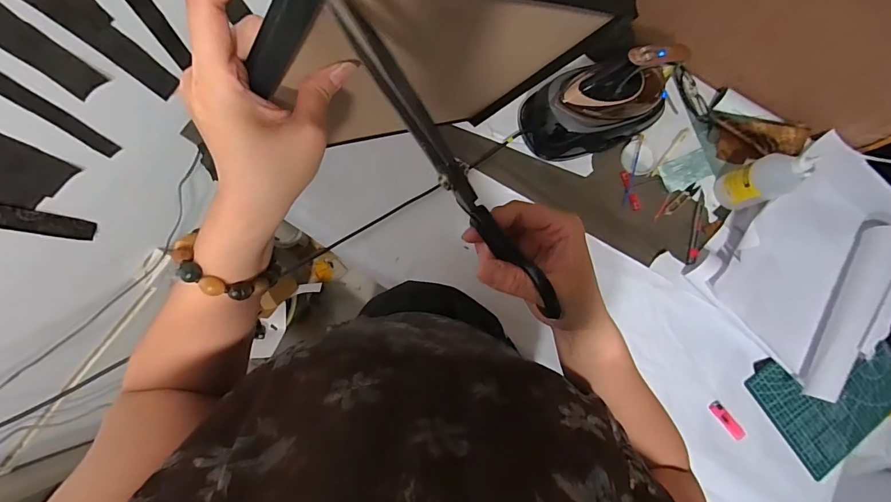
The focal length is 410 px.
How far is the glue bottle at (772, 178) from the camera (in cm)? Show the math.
Opposite edges: (716, 199), (817, 157)
Actual size across the line of sight ≈ 20.5 cm
Apparent size = √((817 - 716)² + (199 - 157)²) = 109 px
Depth = focal length · actual size / apparent size = 410 · 20.5 / 109 = 77.1 cm
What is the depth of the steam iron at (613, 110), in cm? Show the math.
Opposite edges: (517, 118), (687, 57)
Actual size across the line of sight ≈ 33.5 cm
Apparent size = √((687 - 517)² + (118 - 57)²) = 181 px
Depth = focal length · actual size / apparent size = 410 · 33.5 / 181 = 75.9 cm
